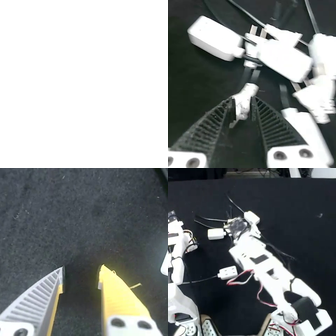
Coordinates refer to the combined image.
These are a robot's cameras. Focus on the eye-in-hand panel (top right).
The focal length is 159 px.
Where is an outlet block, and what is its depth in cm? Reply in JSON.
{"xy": [213, 41], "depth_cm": 16.9}
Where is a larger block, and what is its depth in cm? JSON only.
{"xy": [285, 59], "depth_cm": 16.6}
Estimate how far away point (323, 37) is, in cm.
18.4
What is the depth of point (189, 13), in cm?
20.0
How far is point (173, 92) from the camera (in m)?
0.17
